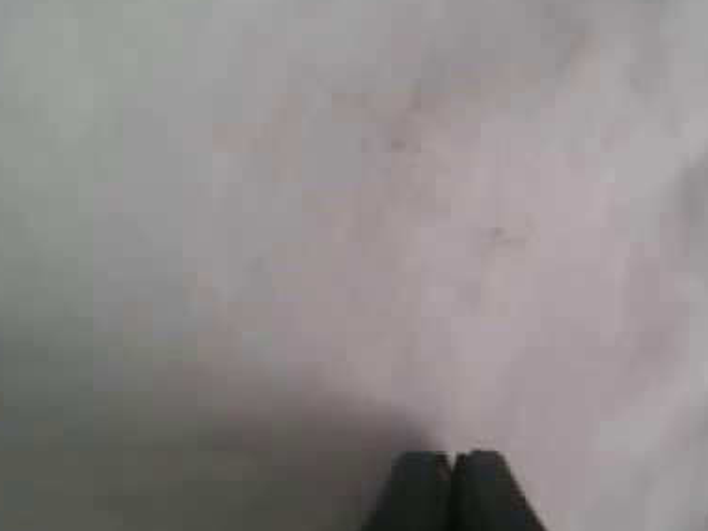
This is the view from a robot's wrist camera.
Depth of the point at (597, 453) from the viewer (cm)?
12.5 cm
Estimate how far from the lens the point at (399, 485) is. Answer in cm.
10.4 cm
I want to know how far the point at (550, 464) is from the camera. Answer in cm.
12.4 cm
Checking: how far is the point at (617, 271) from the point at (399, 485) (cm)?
4.3 cm
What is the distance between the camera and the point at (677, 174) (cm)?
12.2 cm
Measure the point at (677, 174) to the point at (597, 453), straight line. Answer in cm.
4.0 cm
